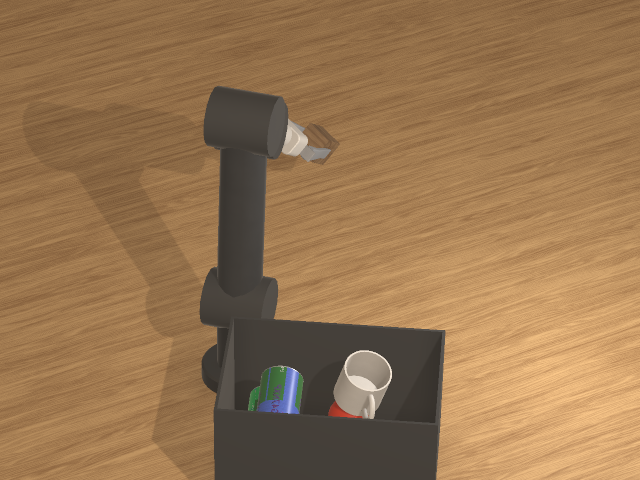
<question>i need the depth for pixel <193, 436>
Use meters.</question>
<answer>Estimated at 4.59 m.</answer>
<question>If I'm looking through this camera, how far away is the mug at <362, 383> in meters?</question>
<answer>The mug at <362, 383> sits about 4.48 m away.</answer>
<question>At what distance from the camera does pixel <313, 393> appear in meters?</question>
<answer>4.60 m.</answer>
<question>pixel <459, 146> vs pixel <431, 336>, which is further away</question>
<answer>Pixel <459, 146>, it's more distant.</answer>
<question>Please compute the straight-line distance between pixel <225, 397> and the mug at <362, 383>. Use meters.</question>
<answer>I'd say 0.24 m.</answer>
